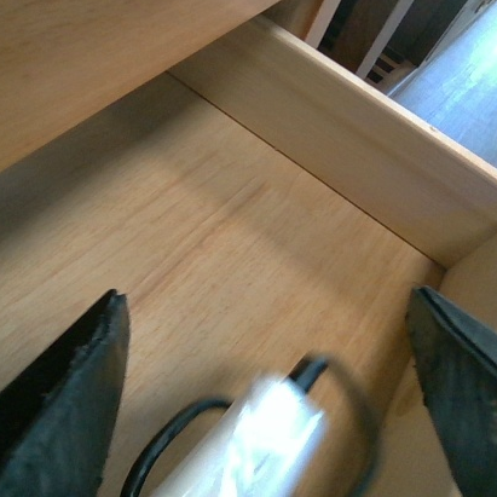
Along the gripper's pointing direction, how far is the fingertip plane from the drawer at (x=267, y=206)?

17.6 cm from the fingertips.

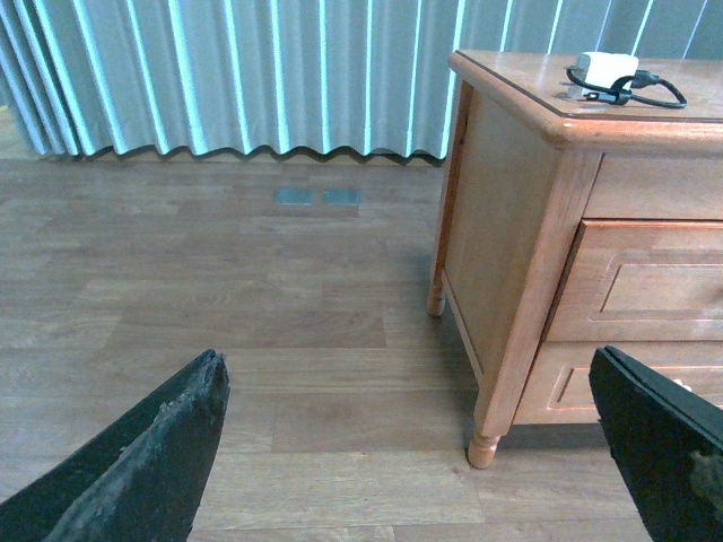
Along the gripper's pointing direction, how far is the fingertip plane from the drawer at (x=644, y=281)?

30.3 cm from the fingertips.

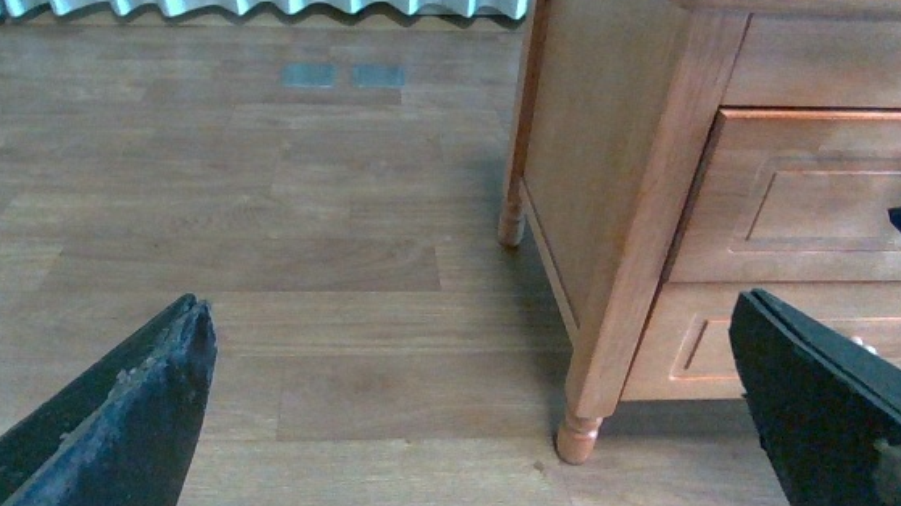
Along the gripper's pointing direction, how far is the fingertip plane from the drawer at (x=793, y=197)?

30.1 cm from the fingertips.

